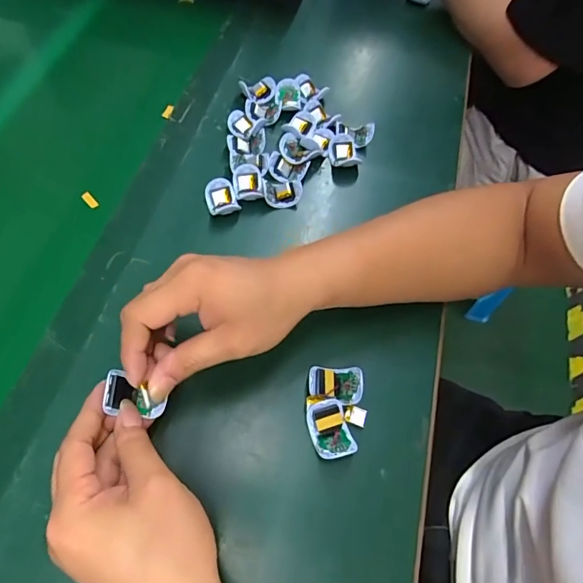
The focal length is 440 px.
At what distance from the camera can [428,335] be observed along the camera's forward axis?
1.310ft

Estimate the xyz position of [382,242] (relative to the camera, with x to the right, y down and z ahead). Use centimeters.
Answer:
(6.8, -3.8, 35.0)

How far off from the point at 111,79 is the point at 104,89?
21 millimetres

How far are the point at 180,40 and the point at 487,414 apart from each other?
707mm

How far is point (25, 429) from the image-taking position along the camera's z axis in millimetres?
319

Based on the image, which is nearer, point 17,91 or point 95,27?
point 95,27

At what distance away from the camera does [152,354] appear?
0.293m

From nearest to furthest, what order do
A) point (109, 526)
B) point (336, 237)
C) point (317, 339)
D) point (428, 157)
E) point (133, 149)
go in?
point (109, 526), point (336, 237), point (317, 339), point (428, 157), point (133, 149)

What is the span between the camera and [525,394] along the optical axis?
1.262 meters

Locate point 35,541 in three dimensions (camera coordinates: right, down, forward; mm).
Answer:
(-181, 176, 288)

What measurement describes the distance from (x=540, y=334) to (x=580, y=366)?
12.7 centimetres

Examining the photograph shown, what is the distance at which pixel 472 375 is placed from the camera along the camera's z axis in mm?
1274

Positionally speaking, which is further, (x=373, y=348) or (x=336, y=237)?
(x=373, y=348)

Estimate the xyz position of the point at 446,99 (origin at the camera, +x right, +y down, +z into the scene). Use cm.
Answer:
(19.1, -24.3, 57.7)

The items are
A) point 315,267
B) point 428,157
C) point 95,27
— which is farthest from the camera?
point 95,27

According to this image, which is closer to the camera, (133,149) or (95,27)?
(95,27)

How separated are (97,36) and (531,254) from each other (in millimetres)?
702

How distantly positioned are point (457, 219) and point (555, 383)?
1081mm

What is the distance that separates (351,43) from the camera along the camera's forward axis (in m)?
0.615

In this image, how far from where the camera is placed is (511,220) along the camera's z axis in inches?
14.86

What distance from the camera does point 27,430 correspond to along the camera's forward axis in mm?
318

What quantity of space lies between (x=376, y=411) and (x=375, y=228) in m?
0.149

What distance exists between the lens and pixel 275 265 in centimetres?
30.2
